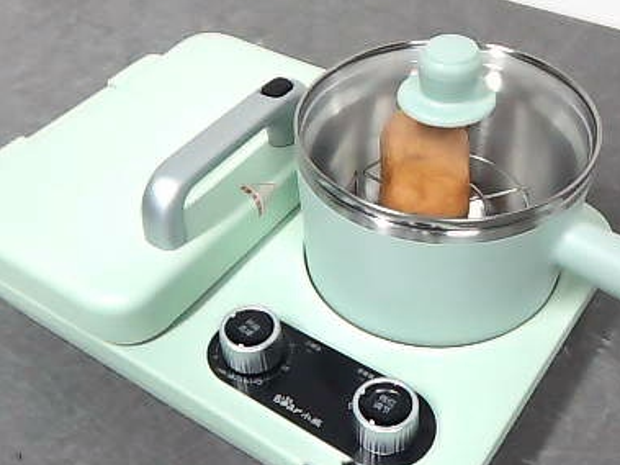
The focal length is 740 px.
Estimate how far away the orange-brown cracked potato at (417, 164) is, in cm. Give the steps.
True span ≈ 4.5 cm
Edges: (381, 164), (468, 164)
Span in pixels = 468 − 381 = 87 px
Depth = focal length × true span / span in pixels = 740 × 4.5 / 87 = 38.3 cm
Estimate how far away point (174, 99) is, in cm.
50.6
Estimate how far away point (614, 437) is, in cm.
42.6
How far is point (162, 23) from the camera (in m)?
0.751
